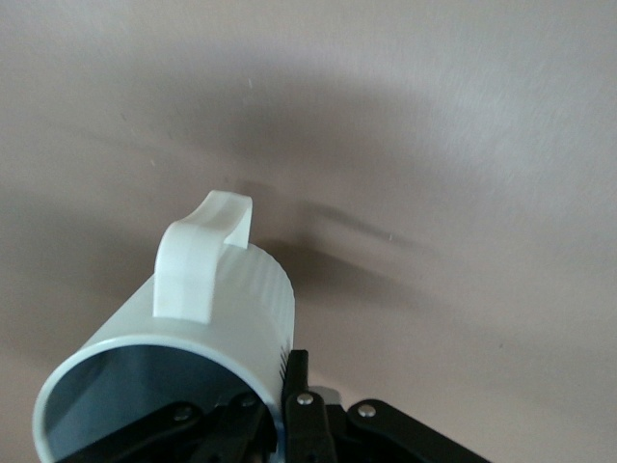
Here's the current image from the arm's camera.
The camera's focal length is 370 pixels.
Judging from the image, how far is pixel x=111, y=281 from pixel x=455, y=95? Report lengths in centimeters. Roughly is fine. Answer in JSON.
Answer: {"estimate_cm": 24}
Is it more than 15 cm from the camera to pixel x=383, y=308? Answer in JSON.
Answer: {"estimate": true}
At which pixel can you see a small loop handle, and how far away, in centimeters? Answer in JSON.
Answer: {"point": [197, 261], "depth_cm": 11}
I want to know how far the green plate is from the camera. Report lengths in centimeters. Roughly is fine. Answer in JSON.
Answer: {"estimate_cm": null}
